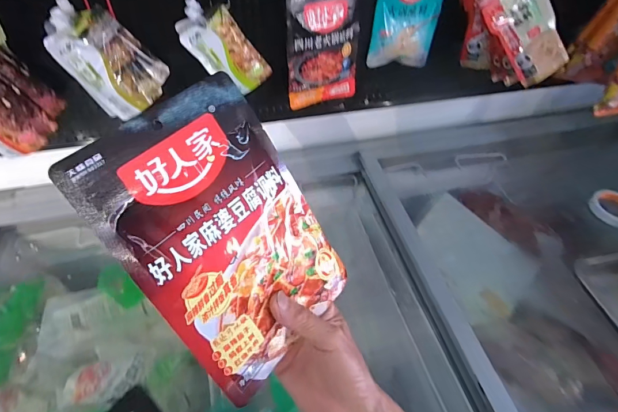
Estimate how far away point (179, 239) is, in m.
0.298
